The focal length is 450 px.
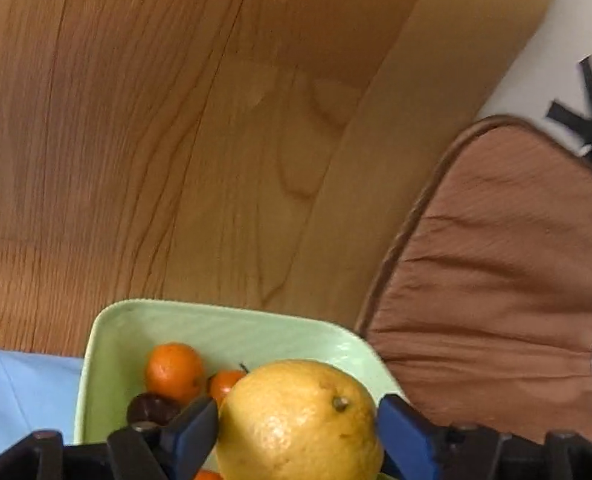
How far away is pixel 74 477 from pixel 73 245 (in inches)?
8.26

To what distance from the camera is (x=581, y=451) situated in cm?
7.4

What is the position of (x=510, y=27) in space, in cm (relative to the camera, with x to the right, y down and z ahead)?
(13.1, -13.8, 23.7)

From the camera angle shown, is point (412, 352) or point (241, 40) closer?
point (241, 40)

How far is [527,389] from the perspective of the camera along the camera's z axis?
1.201 feet

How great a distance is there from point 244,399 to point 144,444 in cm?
6.3

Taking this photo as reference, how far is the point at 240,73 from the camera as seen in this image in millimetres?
233

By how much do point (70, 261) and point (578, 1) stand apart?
0.41 meters

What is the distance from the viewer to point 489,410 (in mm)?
316

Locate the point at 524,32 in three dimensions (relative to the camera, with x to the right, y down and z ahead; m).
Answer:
(0.143, -0.138, 0.240)

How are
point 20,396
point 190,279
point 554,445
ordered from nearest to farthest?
point 554,445 < point 20,396 < point 190,279

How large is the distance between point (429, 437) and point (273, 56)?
201 mm

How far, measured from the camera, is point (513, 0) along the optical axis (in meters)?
0.23

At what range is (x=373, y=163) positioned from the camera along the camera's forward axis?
0.29 meters

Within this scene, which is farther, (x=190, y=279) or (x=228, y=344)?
(x=190, y=279)

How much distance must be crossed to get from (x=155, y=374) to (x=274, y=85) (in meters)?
0.17

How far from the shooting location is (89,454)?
3.52 inches

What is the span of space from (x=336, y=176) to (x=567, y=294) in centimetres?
28.7

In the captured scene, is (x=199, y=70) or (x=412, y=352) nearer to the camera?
(x=199, y=70)

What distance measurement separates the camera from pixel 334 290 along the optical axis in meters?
0.34

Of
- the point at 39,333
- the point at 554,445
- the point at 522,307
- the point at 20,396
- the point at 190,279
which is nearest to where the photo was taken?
the point at 554,445

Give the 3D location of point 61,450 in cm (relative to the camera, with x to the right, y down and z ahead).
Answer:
(-5.3, 4.5, 8.3)

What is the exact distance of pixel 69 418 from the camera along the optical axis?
0.21 metres
